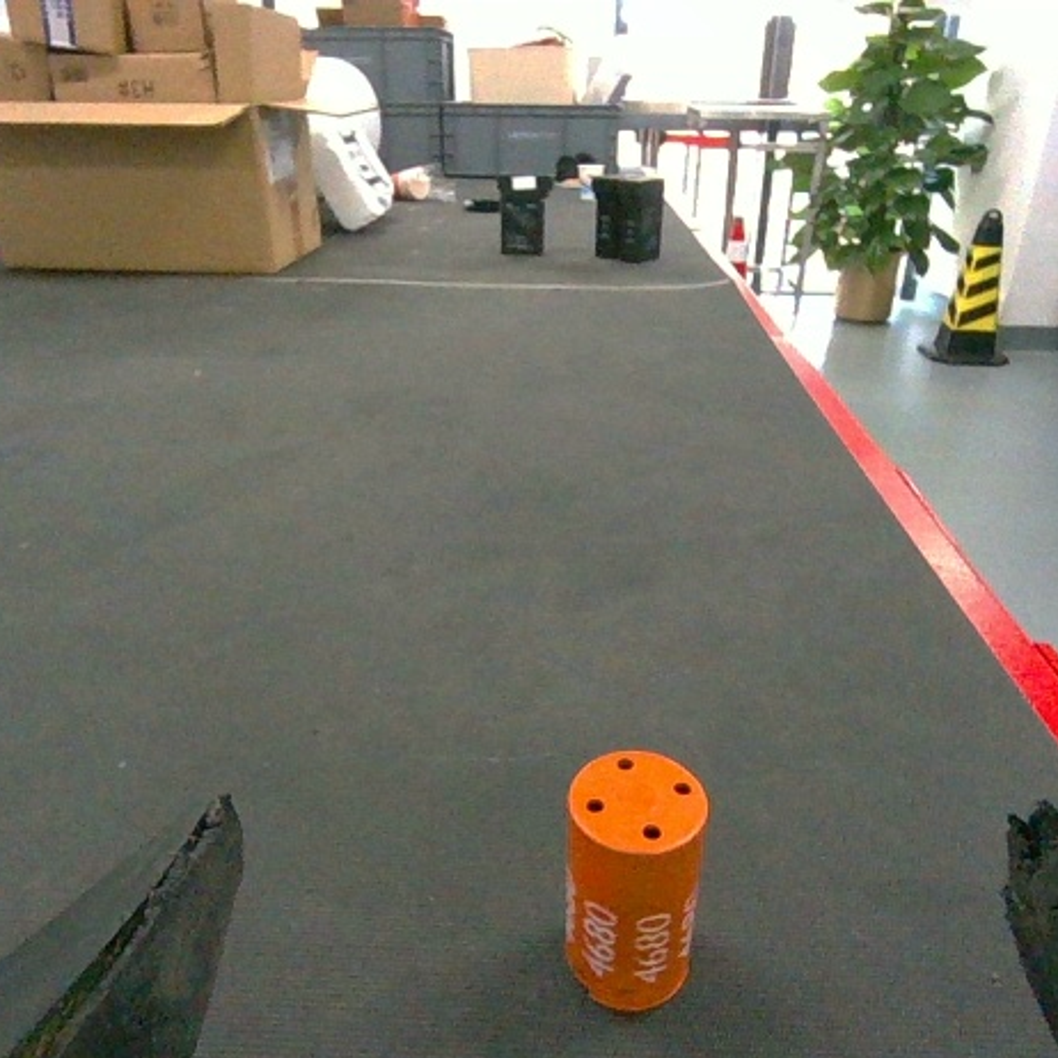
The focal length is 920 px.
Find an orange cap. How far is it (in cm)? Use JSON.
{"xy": [633, 878], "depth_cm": 27.5}
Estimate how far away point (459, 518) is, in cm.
66.2
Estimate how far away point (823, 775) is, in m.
0.411
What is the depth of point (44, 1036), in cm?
6.7
